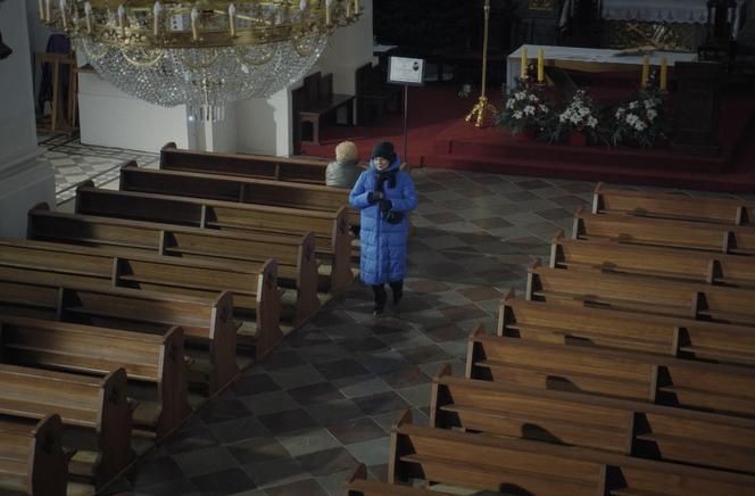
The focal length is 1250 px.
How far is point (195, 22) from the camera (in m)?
5.44
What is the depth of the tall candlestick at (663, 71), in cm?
1400.0
